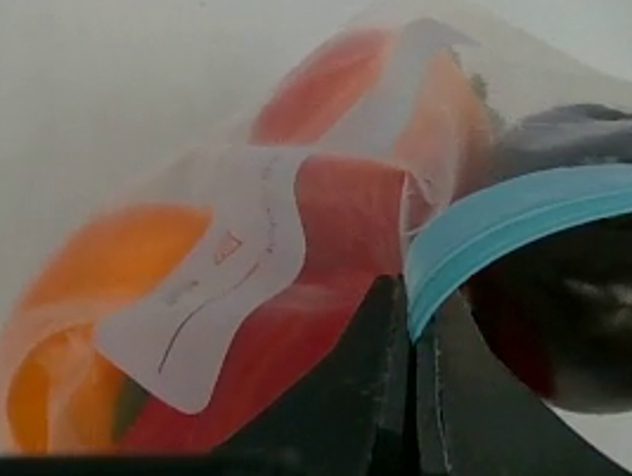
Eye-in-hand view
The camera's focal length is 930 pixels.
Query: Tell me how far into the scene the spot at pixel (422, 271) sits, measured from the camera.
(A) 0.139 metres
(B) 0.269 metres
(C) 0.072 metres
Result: A
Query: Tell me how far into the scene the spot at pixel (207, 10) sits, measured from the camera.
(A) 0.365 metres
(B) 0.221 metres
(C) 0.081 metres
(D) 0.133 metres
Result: A
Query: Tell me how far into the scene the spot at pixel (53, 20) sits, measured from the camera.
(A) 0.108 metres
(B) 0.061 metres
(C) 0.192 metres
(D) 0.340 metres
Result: D
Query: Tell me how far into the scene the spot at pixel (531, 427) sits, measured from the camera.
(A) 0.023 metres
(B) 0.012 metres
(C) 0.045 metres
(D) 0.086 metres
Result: D
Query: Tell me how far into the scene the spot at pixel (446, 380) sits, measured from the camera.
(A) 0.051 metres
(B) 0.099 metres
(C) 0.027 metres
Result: B
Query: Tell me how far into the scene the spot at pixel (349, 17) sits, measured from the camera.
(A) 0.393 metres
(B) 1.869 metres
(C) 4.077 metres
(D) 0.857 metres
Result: A
